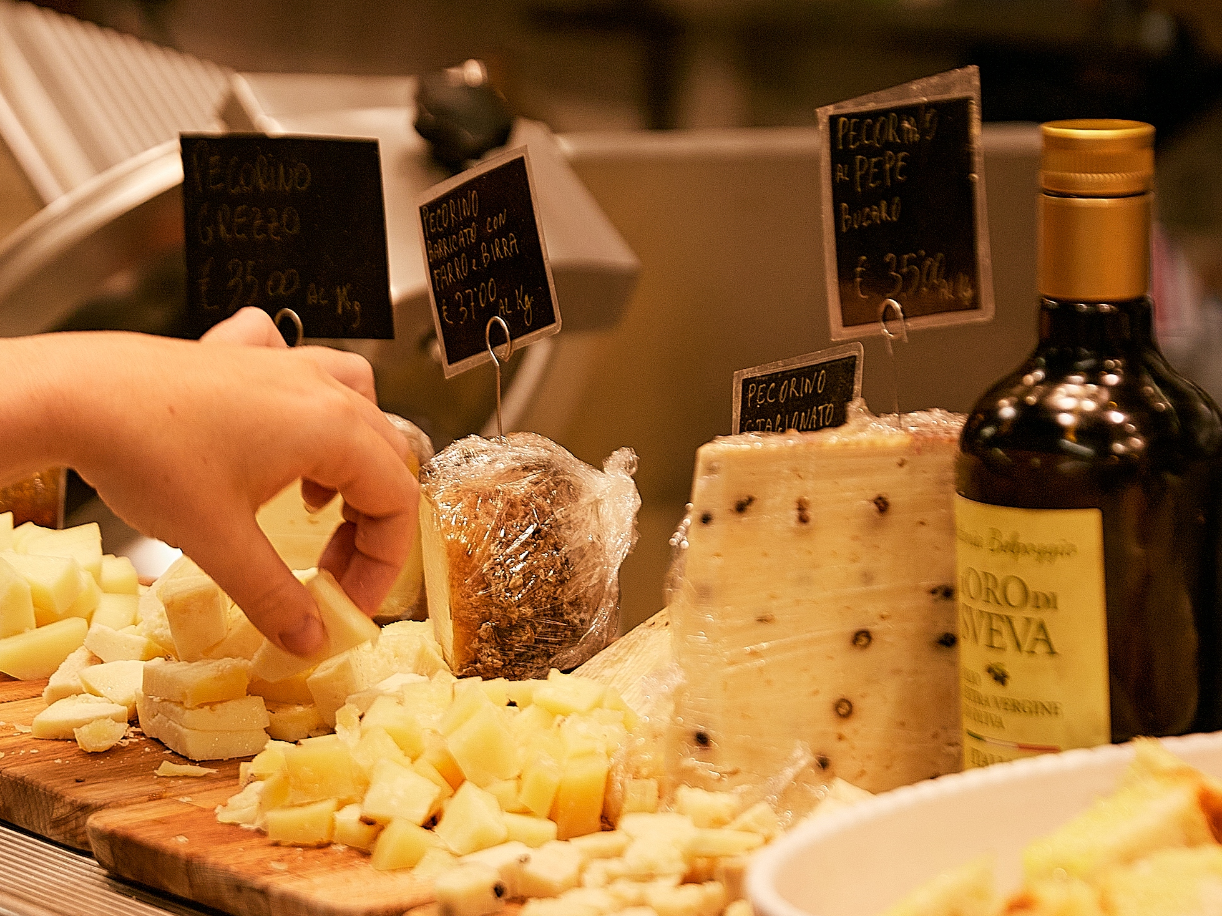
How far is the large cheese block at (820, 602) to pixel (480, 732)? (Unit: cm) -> 13.5
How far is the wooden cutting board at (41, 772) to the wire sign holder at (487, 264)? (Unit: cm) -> 29.8
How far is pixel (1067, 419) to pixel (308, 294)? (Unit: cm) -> 44.5
